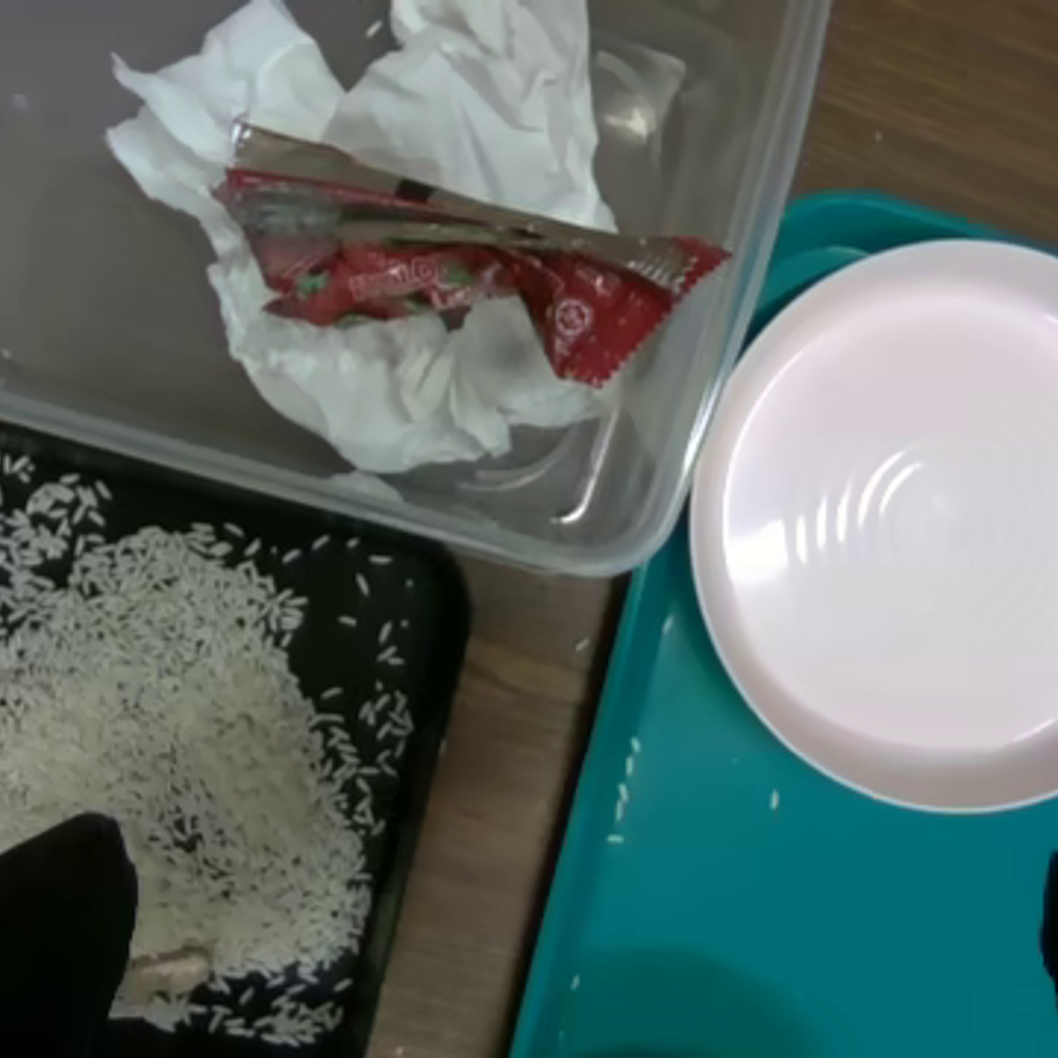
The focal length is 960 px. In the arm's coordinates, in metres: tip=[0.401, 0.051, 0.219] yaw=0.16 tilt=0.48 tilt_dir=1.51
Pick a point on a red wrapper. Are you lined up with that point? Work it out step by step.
Red wrapper: at (377, 248)
Going straight down, the gripper lands at: (511, 642)
Offset right in the picture ≈ -0.039 m
Offset up in the picture ≈ 0.111 m
Picture right, in the arm's axes = (cos(yaw), sin(yaw)) = (cos(0.16), sin(0.16)) = (0.987, 0.159)
Picture up, in the arm's axes = (-sin(yaw), cos(yaw)) = (-0.159, 0.987)
Move = offset right × picture right + offset up × picture up = -0.039 × (0.987, 0.159) + 0.111 × (-0.159, 0.987) = (-0.056, 0.103) m
Goal = tip + move = (0.401, 0.051) + (-0.056, 0.103) = (0.345, 0.154) m
Length of the move = √((-0.056)² + 0.103²) = 0.117 m
Lined up (within 0.02 m)? 0.117 ≥ 0.02, so no
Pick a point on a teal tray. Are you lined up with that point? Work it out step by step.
Teal tray: at (809, 927)
Going straight down, the gripper lands at: (511, 642)
Offset right in the picture ≈ 0.103 m
Offset up in the picture ≈ -0.098 m
Picture right, in the arm's axes = (cos(yaw), sin(yaw)) = (cos(0.16), sin(0.16)) = (0.987, 0.159)
Picture up, in the arm's axes = (-sin(yaw), cos(yaw)) = (-0.159, 0.987)
Move = offset right × picture right + offset up × picture up = 0.103 × (0.987, 0.159) + (-0.098) × (-0.159, 0.987) = (0.117, -0.080) m
Goal = tip + move = (0.401, 0.051) + (0.117, -0.080) = (0.518, -0.029) m
Length of the move = √(0.117² + (-0.080)²) = 0.142 m
Lined up (within 0.02 m)? 0.142 ≥ 0.02, so no
